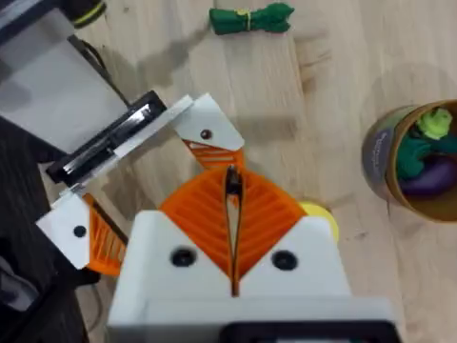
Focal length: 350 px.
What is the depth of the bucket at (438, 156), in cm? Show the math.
True span ≈ 14.0 cm
Endpoints: (438, 102), (438, 221)
Apparent span = 221 - 102 = 119 px
Depth = focal length * true span / apparent span = 350 * 14.0 / 119 = 41.2 cm
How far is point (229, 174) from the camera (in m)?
0.18
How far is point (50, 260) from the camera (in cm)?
134.8
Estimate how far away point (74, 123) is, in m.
0.24
